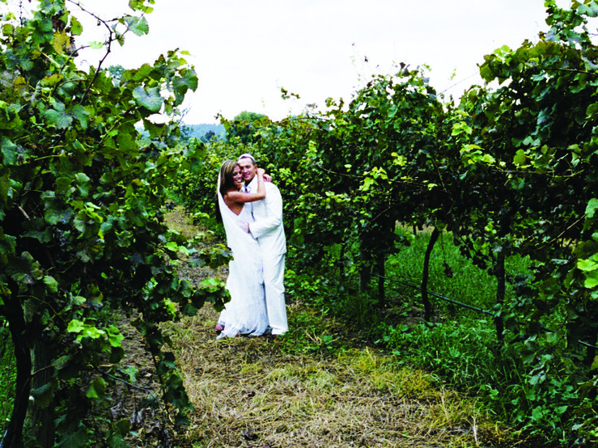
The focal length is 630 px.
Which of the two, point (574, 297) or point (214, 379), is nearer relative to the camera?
point (574, 297)

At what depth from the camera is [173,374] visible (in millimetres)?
2230

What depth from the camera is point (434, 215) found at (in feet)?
15.1

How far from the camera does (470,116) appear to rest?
12.8 feet

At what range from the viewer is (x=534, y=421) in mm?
3366

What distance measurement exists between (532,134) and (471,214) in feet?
3.55

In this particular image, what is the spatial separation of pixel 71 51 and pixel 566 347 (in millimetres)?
2269

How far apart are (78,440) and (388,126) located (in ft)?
12.9

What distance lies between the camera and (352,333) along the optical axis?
5381 millimetres

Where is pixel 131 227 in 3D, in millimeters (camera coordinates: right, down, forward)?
(-544, 12, 2001)

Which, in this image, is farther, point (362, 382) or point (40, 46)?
point (362, 382)

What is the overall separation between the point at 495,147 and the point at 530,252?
95cm

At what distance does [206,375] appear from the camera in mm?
4425

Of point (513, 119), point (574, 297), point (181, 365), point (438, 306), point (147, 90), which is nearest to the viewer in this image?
point (147, 90)

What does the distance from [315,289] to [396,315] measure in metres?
0.80

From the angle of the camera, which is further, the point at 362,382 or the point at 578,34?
the point at 362,382

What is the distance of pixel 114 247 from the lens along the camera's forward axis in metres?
2.02

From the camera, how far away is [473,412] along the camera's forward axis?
3.60 metres

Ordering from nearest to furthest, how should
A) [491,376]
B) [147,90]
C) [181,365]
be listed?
[147,90], [491,376], [181,365]

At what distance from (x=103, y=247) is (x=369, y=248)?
12.2ft

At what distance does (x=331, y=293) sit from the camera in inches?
238

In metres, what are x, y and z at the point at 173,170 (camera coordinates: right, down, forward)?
(-0.46, -0.20, 2.27)

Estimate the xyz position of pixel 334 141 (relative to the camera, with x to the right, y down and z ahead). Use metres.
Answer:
(0.35, -0.83, 6.29)
